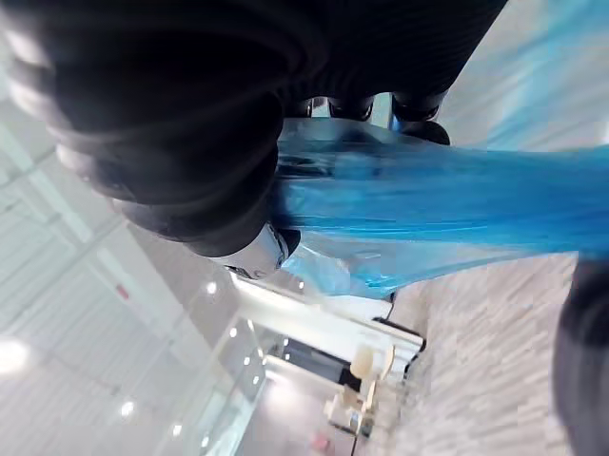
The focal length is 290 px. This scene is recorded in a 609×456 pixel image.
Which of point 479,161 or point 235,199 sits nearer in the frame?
point 235,199

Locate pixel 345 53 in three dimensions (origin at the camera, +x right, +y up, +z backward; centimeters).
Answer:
(1.2, 4.7, -7.3)

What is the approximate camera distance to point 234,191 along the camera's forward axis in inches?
2.79

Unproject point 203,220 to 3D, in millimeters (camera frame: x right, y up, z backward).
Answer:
(-24, 5, -74)

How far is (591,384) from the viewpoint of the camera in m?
0.220

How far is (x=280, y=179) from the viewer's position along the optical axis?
9.5 cm

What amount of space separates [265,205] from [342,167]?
0.033 metres

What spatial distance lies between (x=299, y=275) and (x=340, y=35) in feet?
0.449

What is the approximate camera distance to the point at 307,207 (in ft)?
0.331

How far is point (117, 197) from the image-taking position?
0.070m

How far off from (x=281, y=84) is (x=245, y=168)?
0.064ft

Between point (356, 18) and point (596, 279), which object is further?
point (596, 279)

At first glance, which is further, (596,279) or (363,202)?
(596,279)

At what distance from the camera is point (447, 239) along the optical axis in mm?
105

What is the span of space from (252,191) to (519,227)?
88 mm

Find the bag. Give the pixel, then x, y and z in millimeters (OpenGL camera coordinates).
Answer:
[457,204], at (54, 11, -97)

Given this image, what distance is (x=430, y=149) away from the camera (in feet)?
0.367

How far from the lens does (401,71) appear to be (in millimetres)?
98
